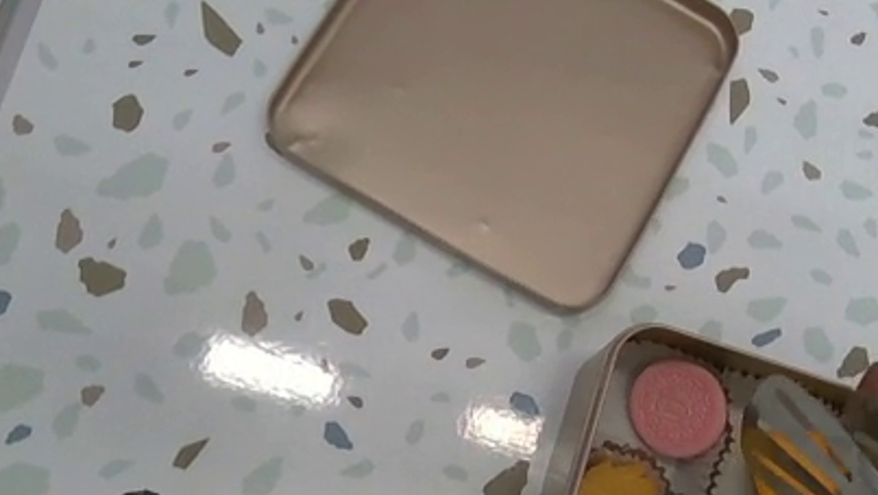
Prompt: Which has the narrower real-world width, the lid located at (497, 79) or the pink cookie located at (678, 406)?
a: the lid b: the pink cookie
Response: b

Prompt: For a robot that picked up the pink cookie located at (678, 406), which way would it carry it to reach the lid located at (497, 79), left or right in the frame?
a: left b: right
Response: a

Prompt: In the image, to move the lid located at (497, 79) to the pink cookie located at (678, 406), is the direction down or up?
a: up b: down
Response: b

